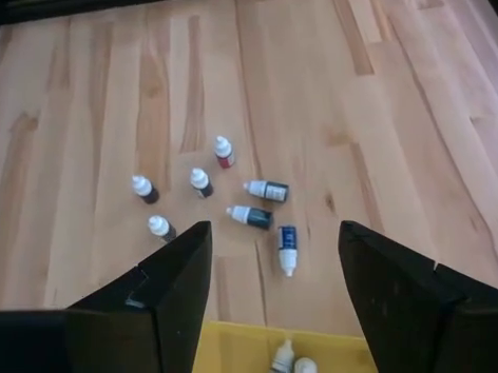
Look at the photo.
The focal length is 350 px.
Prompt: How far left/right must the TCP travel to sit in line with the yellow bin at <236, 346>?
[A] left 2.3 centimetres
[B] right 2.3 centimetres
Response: [A] left 2.3 centimetres

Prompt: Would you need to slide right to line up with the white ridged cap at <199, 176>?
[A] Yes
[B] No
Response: [B] No

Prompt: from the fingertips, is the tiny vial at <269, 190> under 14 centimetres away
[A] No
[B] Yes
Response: [A] No

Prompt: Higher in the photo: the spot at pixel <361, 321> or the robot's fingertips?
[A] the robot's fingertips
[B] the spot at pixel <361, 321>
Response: [A] the robot's fingertips

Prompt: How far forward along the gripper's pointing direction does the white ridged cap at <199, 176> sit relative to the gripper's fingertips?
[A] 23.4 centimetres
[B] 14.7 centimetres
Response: [A] 23.4 centimetres

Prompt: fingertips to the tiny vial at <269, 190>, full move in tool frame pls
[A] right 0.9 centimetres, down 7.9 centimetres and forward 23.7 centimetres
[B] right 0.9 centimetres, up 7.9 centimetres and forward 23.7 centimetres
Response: [A] right 0.9 centimetres, down 7.9 centimetres and forward 23.7 centimetres

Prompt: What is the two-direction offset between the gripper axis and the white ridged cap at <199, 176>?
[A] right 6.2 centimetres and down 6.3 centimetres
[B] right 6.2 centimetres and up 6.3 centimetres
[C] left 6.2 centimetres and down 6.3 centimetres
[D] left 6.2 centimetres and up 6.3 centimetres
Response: [C] left 6.2 centimetres and down 6.3 centimetres

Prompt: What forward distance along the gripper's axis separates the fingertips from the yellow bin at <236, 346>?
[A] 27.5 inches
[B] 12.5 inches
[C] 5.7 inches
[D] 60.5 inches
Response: [C] 5.7 inches

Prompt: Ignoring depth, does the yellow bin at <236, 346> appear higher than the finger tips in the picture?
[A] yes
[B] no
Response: [B] no

